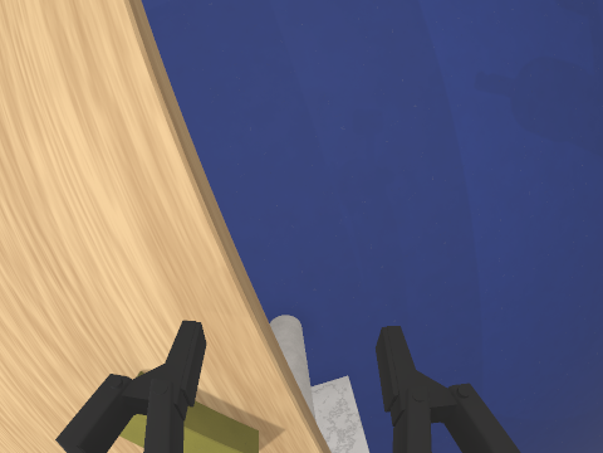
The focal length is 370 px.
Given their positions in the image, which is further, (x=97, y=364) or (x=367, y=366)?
(x=367, y=366)

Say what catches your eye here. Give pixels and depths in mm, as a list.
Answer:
- block (202, 432): 200 mm

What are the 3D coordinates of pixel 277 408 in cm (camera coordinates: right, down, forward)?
(-1.6, 12.3, 22.8)

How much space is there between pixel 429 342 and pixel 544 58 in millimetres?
886

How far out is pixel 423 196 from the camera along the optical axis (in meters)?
0.870

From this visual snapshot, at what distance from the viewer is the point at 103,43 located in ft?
0.477

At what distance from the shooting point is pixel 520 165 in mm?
865

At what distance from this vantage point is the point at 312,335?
0.975m

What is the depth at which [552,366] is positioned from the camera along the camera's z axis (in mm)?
1157

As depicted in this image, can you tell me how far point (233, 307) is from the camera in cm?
19.8

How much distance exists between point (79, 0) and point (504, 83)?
0.940m

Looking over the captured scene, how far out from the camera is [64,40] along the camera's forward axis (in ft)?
0.465

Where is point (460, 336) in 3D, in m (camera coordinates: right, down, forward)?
(0.496, 0.340, 1.033)

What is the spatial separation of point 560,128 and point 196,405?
1.096 m

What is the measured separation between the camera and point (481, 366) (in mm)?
1094

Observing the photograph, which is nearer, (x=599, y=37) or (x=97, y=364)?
(x=97, y=364)

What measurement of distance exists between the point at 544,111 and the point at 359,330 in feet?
2.632
